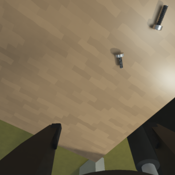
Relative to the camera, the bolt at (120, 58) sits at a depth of 30.3 cm.
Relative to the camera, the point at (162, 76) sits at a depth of 33.3 cm.
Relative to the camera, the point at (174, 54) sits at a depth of 30.6 cm.
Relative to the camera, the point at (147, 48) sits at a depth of 30.2 cm.
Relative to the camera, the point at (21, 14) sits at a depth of 27.8 cm.
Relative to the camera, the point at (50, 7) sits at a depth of 27.0 cm.
